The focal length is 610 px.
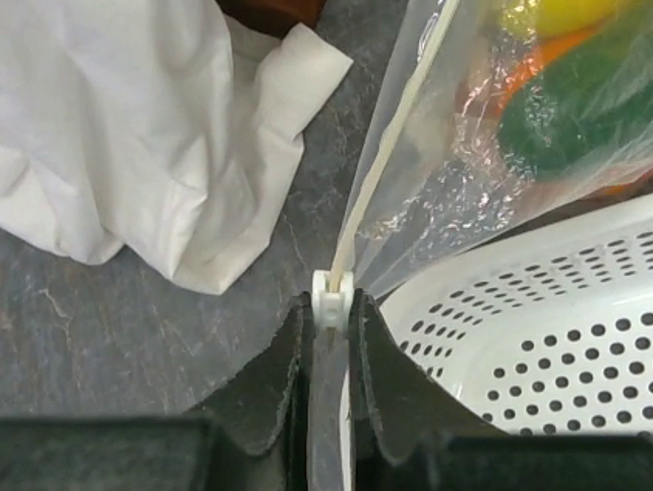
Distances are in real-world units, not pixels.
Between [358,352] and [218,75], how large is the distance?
8.35 inches

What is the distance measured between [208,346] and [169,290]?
5.3cm

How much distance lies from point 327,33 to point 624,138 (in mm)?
276

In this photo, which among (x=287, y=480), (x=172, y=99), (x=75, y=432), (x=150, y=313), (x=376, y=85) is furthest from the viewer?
(x=150, y=313)

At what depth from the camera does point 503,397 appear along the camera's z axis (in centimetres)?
31.6

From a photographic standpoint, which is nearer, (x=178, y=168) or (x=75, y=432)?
(x=75, y=432)

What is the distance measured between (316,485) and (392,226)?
253 mm

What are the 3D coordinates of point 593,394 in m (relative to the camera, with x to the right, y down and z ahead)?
(0.132, 0.073, 0.296)

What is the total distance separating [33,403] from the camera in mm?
480

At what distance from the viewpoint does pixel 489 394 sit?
1.050 ft

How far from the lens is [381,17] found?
0.389 metres

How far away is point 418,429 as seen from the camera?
73mm

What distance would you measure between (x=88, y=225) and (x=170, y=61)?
0.173 metres

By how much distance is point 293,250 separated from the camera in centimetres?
39.2

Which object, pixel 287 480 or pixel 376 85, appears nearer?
pixel 287 480

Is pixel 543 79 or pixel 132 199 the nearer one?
pixel 543 79

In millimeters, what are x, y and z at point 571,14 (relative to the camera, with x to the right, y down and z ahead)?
(64, -61, 156)

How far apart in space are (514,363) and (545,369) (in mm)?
16

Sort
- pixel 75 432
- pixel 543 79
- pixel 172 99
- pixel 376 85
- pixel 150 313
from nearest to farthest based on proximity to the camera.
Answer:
1. pixel 75 432
2. pixel 543 79
3. pixel 172 99
4. pixel 376 85
5. pixel 150 313

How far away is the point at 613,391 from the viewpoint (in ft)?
0.960

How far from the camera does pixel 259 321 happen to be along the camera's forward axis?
1.299 ft

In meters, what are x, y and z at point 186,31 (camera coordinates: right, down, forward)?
(-0.058, -0.089, 0.252)

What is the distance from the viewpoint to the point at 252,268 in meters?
0.404
